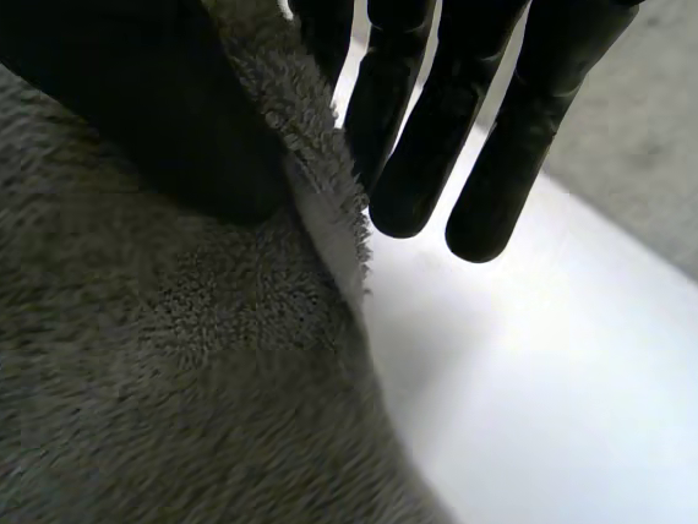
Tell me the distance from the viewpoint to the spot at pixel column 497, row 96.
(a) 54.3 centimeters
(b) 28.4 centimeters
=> (a)
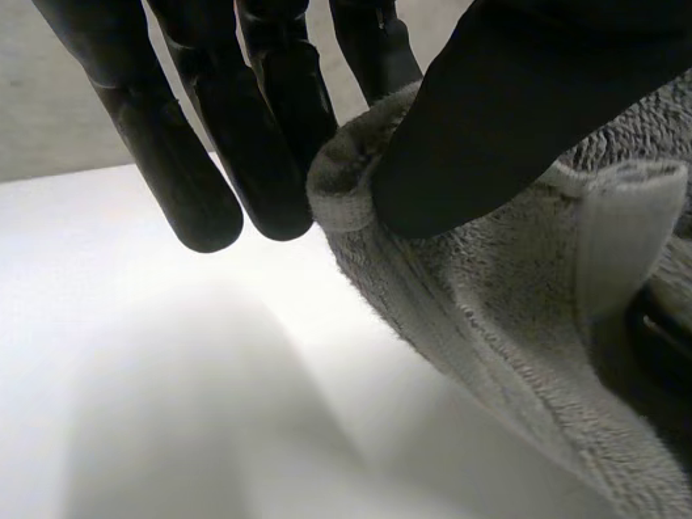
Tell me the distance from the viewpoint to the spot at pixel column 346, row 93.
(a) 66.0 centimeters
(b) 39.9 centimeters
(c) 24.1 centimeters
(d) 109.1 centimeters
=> (a)
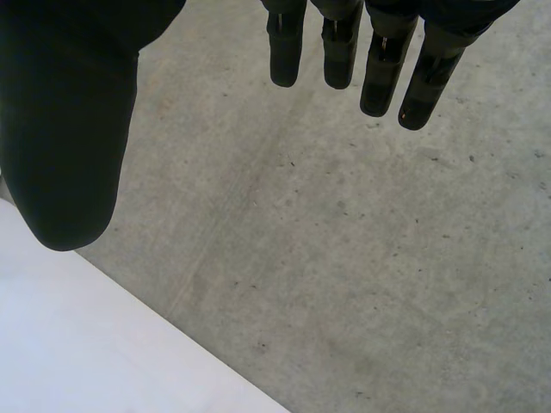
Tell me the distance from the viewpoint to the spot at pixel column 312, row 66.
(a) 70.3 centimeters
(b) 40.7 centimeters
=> (a)
